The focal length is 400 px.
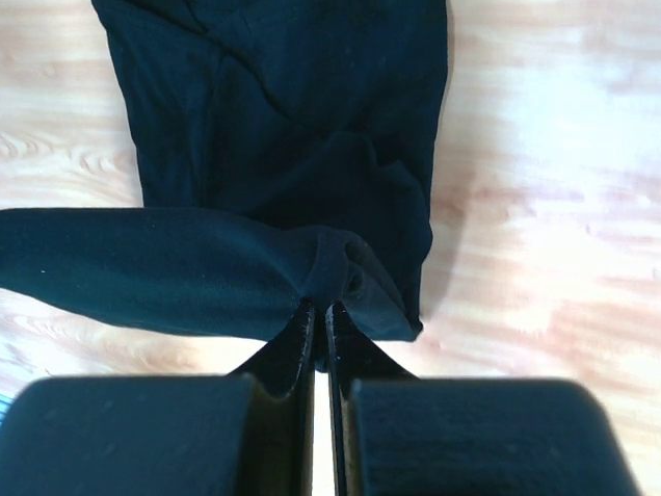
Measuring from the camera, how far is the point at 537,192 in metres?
0.218

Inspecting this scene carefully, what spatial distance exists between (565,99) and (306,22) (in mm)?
139

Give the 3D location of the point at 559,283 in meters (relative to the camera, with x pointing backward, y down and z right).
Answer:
(-0.235, 0.021, 0.134)

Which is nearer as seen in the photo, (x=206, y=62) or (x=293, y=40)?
(x=293, y=40)

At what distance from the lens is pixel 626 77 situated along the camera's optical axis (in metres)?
0.183

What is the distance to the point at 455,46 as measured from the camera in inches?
7.92

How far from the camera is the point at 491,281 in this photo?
0.818ft

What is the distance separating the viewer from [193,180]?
28.4 centimetres

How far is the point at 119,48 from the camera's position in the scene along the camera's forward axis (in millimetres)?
263

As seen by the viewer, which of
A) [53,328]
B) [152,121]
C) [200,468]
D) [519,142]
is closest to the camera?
[200,468]

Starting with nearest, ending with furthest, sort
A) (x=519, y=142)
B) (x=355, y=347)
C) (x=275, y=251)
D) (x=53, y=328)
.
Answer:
(x=355, y=347) → (x=275, y=251) → (x=519, y=142) → (x=53, y=328)

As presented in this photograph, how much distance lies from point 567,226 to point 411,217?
0.085m

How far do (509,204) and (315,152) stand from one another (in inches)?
4.62

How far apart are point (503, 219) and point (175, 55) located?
0.737 feet

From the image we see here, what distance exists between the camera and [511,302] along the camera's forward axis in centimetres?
25.0

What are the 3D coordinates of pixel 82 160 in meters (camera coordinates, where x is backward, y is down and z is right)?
(-0.328, -0.073, -0.206)

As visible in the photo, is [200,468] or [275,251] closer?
[200,468]

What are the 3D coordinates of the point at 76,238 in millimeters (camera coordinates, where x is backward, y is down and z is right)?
(-163, -4, -104)

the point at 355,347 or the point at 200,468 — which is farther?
the point at 355,347

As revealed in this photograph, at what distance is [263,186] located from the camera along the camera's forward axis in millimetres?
268

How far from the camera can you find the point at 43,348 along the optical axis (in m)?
0.494

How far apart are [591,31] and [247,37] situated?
17.6 cm

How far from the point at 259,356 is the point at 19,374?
0.647 meters
